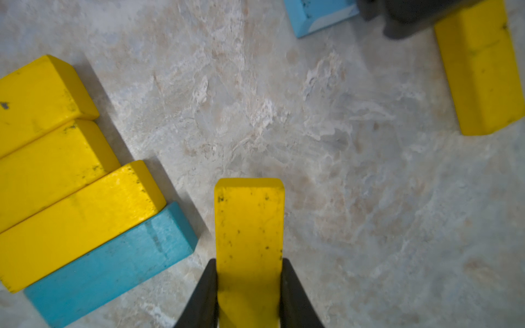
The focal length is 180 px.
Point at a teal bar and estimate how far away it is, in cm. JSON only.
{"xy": [114, 264], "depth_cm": 10.4}
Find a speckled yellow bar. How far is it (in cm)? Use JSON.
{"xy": [250, 221], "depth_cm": 7.5}
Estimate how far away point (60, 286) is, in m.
0.10
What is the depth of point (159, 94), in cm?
10.9
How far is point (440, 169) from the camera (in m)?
0.13
